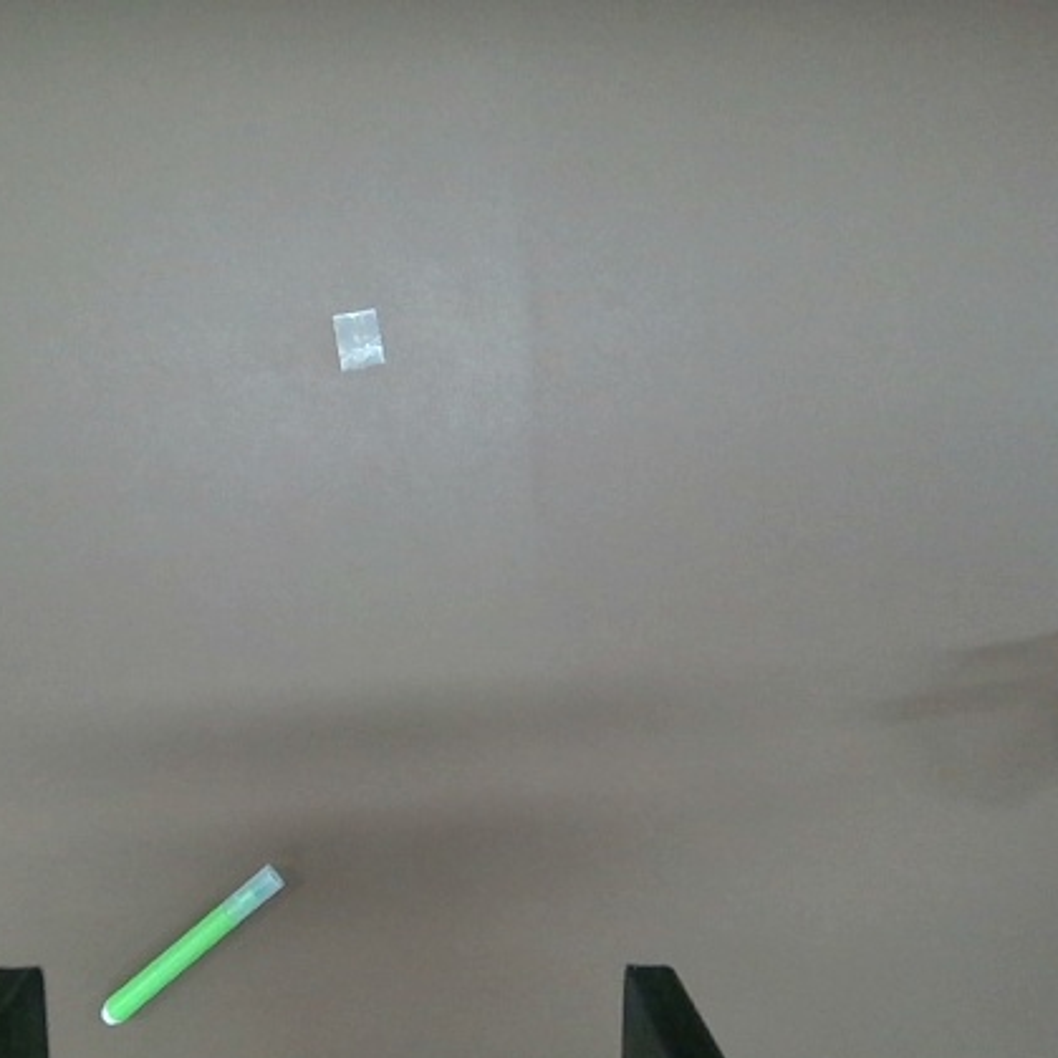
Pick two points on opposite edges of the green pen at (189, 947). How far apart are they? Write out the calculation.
Actual size ~ 13.6 cm
Endpoints: (104, 1021), (277, 873)
Size in pixels = sqrt((277 - 104)**2 + (1021 - 873)**2) = 228 px
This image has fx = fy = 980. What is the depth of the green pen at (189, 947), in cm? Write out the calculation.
Distance from the camera = focal length * actual size / size in pixels = 980 * 13.6 / 228 = 58.5 cm
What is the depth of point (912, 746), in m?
0.558
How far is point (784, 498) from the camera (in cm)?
54.0
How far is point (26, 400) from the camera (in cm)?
53.3
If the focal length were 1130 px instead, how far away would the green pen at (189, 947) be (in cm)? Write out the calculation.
Distance from the camera = focal length * actual size / size in pixels = 1130 * 13.6 / 228 = 67.4 cm
